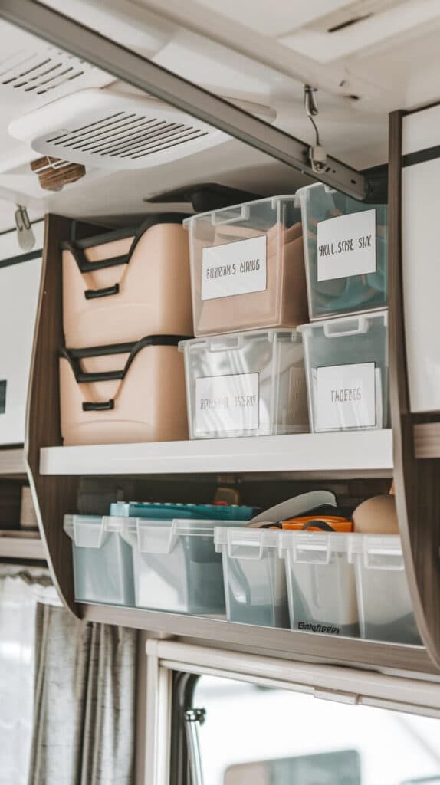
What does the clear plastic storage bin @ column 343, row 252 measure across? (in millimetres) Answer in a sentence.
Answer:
The clear plastic storage bin @ column 343, row 252 measures 153 mm across.
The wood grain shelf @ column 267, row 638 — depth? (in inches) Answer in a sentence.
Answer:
From the lens, the wood grain shelf @ column 267, row 638 is about 98.9 in away.
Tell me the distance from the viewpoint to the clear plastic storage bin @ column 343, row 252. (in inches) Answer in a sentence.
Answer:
From where the picture was taken, the clear plastic storage bin @ column 343, row 252 is about 95.9 in away.
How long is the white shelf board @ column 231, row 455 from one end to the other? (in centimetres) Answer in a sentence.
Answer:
Lengthwise, the white shelf board @ column 231, row 455 comes in at around 66.6 cm.
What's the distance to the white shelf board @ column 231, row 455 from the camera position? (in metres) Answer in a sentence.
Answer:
From the lens, the white shelf board @ column 231, row 455 is about 2.513 m away.
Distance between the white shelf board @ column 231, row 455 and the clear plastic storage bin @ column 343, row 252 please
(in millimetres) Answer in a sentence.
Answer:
The white shelf board @ column 231, row 455 and the clear plastic storage bin @ column 343, row 252 sit about 438 mm from each other.
